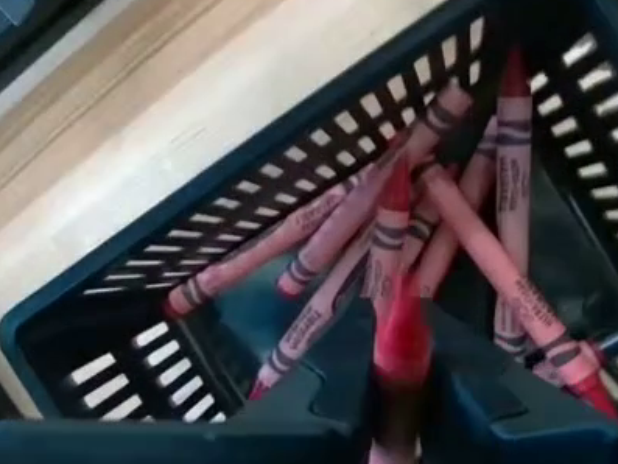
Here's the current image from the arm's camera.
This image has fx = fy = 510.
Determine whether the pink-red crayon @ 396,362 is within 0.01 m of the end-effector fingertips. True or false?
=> False
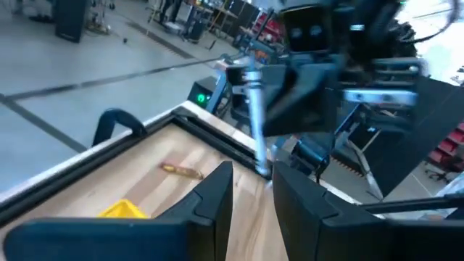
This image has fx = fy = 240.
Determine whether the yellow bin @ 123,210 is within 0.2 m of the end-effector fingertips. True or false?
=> False
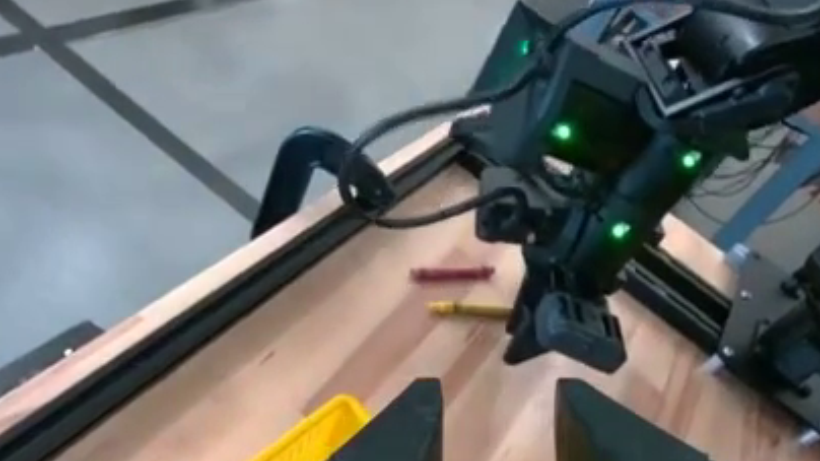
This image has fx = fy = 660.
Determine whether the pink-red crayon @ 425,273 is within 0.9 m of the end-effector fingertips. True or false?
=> True
